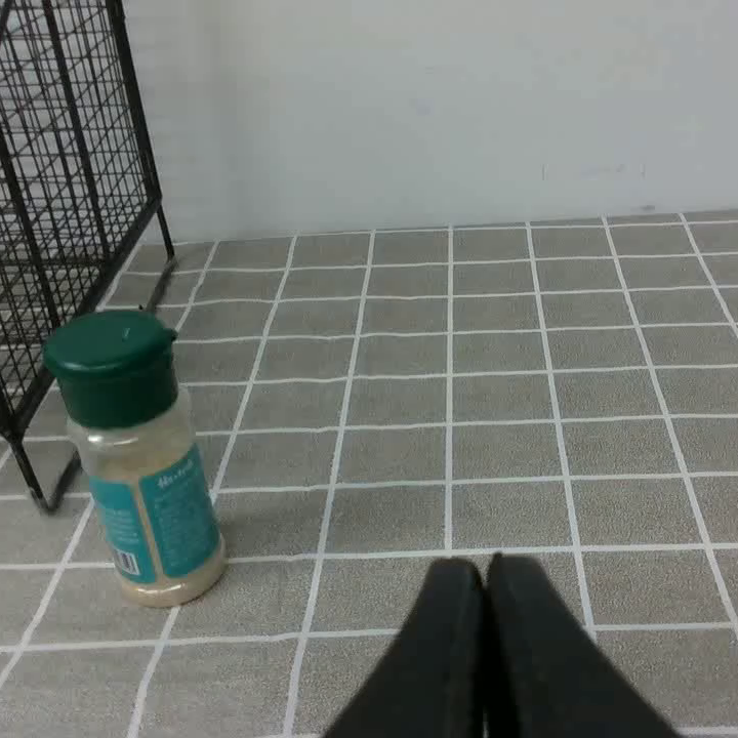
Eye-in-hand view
> Camera-to-shaker range in metres?
0.299 m
> Along its longest axis, how long is the shaker in metres?
0.108 m
